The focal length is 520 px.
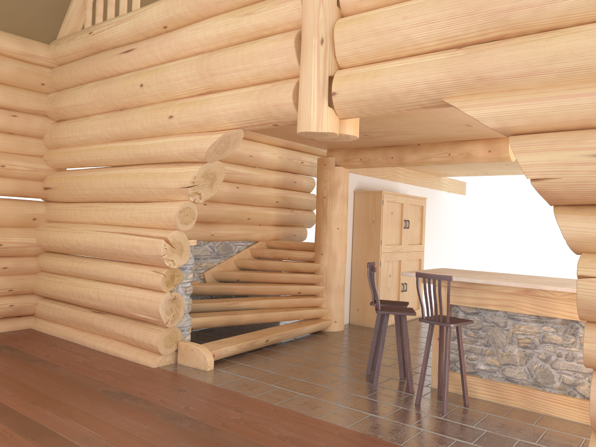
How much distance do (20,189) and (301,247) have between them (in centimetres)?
453

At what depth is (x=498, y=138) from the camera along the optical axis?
23.0 feet

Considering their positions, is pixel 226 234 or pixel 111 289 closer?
pixel 111 289

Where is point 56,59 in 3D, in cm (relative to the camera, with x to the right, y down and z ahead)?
(-374, -253, 798)

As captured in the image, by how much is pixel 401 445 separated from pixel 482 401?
1.59 m

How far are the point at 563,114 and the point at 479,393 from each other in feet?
10.4

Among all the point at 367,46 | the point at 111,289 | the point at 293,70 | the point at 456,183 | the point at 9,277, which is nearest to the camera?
the point at 367,46

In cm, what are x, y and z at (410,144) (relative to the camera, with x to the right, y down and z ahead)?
(171, -120, 785)

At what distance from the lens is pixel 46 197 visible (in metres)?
8.14

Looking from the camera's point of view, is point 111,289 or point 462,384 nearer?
point 462,384

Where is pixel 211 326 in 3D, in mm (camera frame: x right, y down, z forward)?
(-1174, 1403, 7011)

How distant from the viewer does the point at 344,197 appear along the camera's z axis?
344 inches

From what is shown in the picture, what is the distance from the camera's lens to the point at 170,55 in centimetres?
626

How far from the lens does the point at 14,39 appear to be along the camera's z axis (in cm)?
756

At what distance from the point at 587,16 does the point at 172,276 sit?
15.9ft

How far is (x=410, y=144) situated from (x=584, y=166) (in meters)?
4.61

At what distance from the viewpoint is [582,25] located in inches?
138

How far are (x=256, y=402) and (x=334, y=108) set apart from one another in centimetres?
291

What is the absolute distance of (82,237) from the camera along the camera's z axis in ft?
23.0

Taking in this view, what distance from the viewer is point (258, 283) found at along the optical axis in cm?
852

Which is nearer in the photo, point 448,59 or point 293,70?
point 448,59

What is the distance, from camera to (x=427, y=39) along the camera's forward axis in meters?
4.15

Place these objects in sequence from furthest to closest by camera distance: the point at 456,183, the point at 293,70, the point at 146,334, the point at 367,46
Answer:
the point at 456,183 → the point at 146,334 → the point at 293,70 → the point at 367,46
